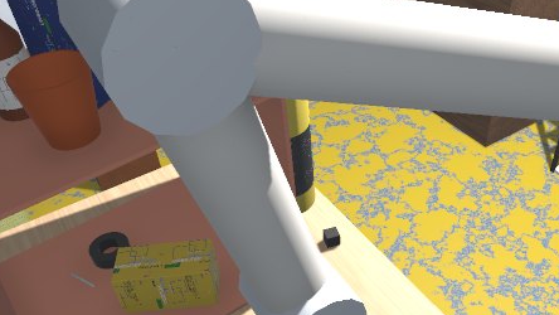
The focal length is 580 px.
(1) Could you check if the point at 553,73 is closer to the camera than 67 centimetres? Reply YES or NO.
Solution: YES
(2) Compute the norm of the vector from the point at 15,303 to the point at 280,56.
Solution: The distance is about 68.3 centimetres.
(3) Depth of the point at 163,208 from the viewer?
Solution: Roughly 99.1 centimetres from the viewpoint.
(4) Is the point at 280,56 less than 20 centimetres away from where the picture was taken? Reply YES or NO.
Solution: NO
